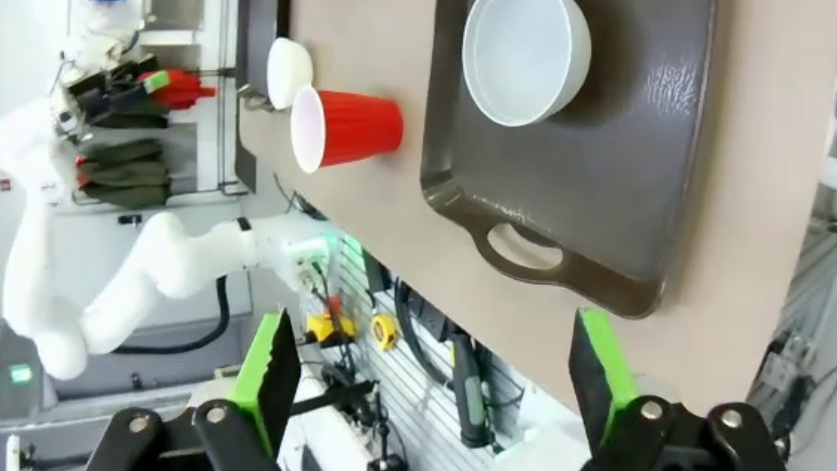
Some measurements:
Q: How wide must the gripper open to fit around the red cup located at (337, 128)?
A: 0.076m
